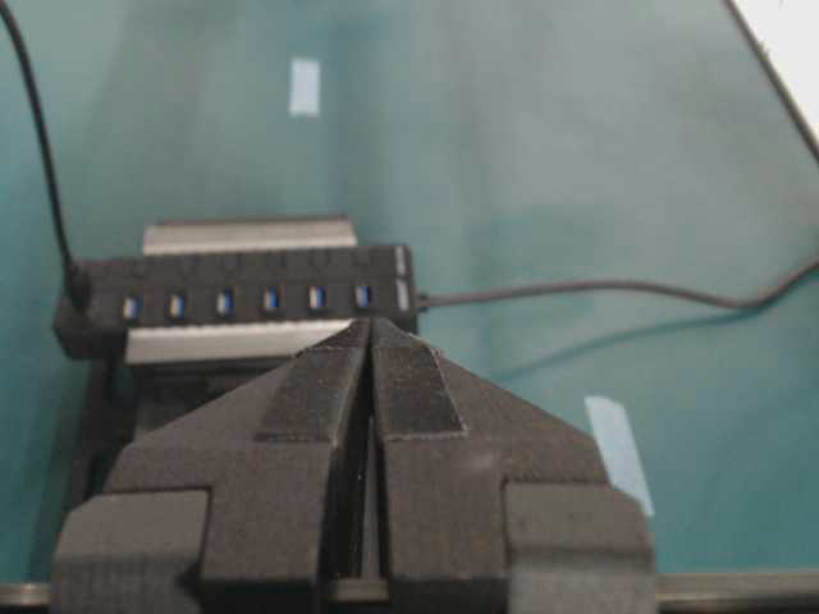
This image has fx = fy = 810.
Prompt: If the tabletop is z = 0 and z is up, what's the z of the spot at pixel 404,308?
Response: approx. 56 millimeters

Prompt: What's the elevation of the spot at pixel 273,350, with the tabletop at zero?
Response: approx. 55 millimeters

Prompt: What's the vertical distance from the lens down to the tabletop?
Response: approx. 347 millimeters

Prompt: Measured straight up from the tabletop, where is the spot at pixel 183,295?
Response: approx. 55 millimeters

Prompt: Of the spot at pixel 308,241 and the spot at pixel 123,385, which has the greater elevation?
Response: the spot at pixel 308,241

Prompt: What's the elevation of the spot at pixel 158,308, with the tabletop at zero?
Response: approx. 56 millimeters

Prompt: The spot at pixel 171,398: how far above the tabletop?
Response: approx. 34 millimeters

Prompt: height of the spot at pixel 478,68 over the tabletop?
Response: approx. 0 millimeters

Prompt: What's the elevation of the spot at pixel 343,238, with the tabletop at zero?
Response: approx. 53 millimeters

